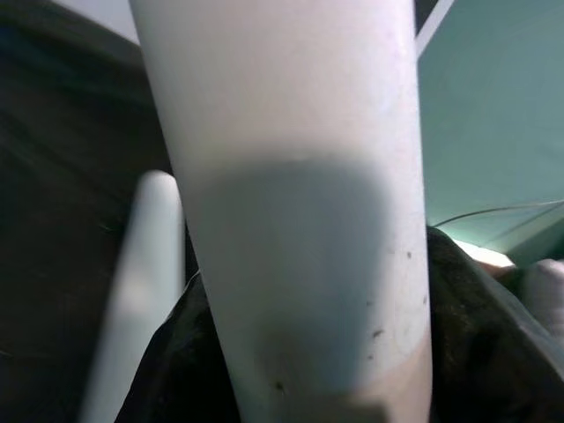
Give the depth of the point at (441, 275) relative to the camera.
0.065 m.
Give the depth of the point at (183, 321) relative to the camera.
0.064 m.
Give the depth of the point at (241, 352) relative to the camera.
0.057 m.
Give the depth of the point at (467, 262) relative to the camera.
0.068 m.
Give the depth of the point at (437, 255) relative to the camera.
0.068 m.
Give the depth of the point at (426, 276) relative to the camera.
0.060 m.
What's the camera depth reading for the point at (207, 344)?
0.059 m.
